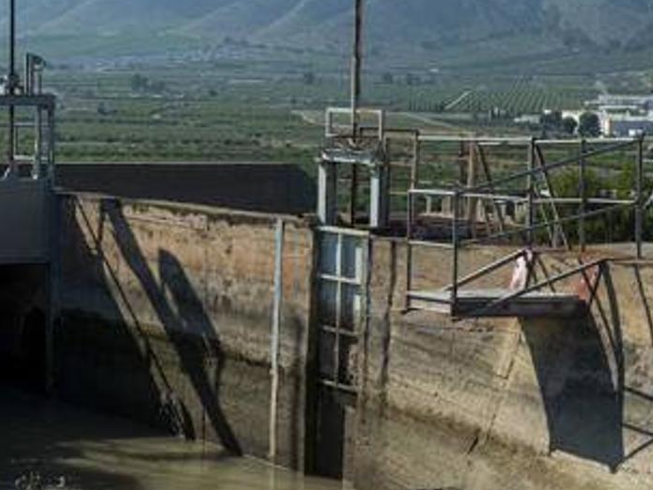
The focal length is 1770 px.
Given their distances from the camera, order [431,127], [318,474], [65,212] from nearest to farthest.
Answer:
[318,474], [65,212], [431,127]

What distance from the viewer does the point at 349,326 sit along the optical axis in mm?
20457

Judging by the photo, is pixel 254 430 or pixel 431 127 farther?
pixel 431 127

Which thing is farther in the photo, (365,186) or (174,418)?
(365,186)

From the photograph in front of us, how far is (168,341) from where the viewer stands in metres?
24.2

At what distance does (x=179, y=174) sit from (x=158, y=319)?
7.91 meters

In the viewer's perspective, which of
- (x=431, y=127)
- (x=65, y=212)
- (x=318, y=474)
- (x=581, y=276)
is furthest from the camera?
(x=431, y=127)

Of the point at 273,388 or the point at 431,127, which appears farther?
the point at 431,127

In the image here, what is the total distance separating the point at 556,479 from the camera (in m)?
16.3

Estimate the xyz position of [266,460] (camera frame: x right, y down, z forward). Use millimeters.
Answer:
(-737, 2635, 21713)

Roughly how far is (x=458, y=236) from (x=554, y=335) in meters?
1.31

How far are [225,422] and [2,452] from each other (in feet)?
9.35

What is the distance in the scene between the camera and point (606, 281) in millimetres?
16144

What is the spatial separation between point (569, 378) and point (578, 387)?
17 centimetres

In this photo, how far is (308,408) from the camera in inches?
827

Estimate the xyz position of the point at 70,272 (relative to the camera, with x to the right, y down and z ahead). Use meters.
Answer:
(-3.83, 0.41, 26.66)

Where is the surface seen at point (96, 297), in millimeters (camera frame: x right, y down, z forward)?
(-3369, 770, 25998)

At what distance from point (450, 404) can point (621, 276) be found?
3.14 m

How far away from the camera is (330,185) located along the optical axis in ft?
71.0

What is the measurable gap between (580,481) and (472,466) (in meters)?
2.02

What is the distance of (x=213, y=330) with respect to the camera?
23.3 m

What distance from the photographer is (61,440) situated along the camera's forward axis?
23.4 meters

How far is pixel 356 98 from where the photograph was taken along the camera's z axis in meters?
22.5
